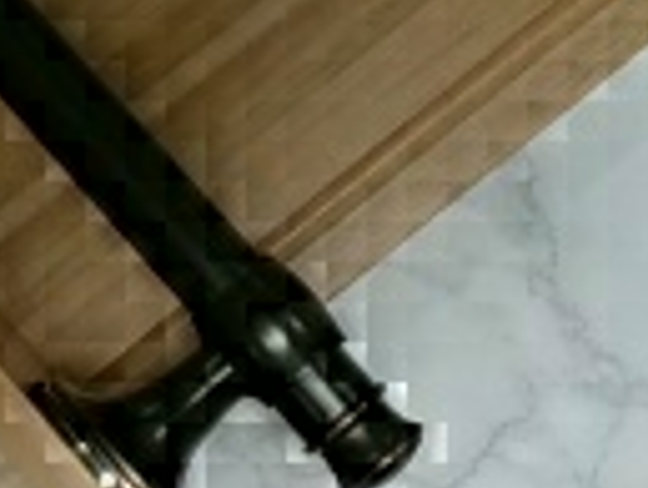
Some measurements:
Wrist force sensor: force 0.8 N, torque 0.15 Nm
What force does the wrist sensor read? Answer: 0.8 N
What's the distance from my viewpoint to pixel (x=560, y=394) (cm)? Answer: 44.0 centimetres
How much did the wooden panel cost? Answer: Can't tell from the photo.
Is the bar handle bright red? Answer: No, the bar handle is black.
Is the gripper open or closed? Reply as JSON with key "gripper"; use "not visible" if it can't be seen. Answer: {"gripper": "not visible"}
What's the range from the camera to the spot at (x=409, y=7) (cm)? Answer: 44.3 centimetres
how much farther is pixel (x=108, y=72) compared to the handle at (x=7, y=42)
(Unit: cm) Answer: 6.3 centimetres
